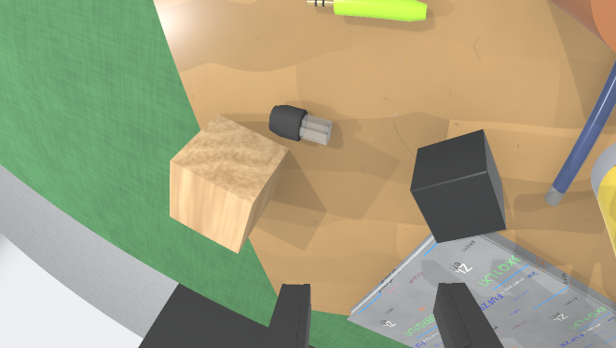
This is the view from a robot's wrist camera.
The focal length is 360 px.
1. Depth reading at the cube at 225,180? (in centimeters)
18.4 centimetres
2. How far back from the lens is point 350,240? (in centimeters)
24.7 centimetres
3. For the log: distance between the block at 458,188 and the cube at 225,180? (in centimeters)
11.4 centimetres
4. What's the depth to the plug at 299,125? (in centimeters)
18.6 centimetres
